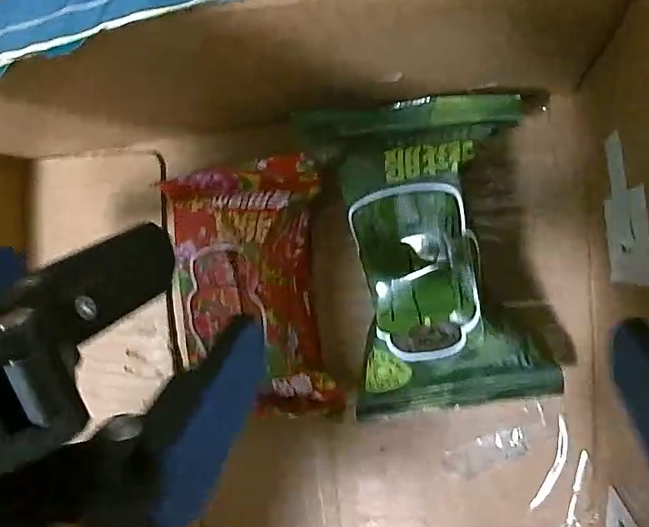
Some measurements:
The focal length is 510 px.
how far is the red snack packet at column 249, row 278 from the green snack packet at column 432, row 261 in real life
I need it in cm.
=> around 7.9 cm
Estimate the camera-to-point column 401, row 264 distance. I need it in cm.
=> around 16.3 cm
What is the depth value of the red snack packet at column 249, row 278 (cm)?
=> around 20.5 cm
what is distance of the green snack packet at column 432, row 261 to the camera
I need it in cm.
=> around 15.9 cm
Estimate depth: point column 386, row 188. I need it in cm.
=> around 16.1 cm
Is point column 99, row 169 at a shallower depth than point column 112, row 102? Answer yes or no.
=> no
